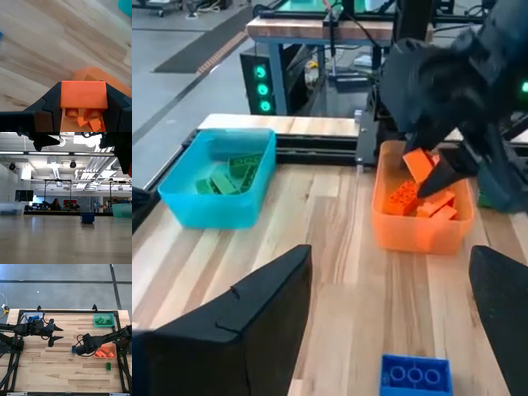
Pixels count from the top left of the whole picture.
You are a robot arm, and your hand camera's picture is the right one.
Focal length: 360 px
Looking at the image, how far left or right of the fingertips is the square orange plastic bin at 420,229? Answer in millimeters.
right 57 millimeters

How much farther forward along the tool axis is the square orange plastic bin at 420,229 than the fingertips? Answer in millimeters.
308 millimeters

